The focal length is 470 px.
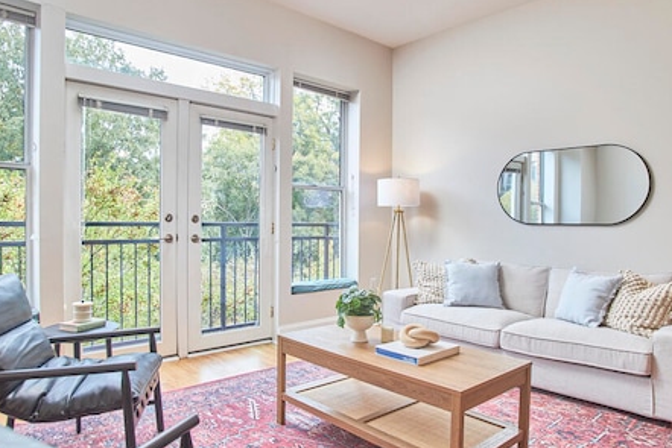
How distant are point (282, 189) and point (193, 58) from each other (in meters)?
1.30

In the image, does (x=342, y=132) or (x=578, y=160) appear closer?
(x=578, y=160)

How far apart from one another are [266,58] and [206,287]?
80.7 inches

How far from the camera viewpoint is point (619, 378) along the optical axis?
2603 mm

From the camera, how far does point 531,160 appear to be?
13.1 feet

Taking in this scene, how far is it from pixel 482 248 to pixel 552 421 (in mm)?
1972

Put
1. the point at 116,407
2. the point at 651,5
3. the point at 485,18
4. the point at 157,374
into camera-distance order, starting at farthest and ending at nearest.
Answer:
the point at 485,18 > the point at 651,5 > the point at 157,374 > the point at 116,407

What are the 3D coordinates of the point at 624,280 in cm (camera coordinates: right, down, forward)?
(189, 37, 301)

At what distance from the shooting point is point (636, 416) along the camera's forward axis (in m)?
2.62

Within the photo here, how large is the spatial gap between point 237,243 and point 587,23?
3381mm

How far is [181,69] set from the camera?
3810 mm

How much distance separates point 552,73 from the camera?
385 cm

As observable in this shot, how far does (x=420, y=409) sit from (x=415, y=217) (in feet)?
9.29

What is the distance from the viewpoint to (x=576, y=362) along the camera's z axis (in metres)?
2.73

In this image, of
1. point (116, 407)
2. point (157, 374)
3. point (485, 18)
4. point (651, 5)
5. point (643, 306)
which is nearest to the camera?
point (116, 407)

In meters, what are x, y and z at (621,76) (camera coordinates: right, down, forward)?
(2.16, -1.12, 3.45)

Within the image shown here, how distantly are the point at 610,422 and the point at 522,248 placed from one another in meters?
1.74

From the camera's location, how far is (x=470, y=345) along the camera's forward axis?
3.23 m

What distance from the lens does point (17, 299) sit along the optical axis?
2.26m

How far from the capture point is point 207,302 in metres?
3.96

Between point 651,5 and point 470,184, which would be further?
point 470,184

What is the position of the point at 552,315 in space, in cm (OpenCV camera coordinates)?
(160, 67, 341)

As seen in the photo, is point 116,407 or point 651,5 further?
point 651,5
